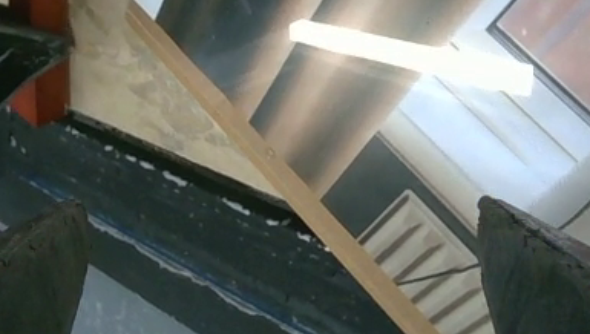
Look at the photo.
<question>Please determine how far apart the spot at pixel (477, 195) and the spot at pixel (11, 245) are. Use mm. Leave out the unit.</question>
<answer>159</answer>
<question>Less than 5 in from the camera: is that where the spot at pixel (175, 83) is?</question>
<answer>No.</answer>
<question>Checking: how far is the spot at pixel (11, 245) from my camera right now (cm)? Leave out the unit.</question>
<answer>11.0</answer>
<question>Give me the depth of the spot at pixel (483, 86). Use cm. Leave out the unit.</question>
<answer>20.8</answer>
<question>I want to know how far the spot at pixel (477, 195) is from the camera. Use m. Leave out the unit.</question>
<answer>0.226</answer>
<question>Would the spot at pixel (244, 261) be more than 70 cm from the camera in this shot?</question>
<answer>No.</answer>
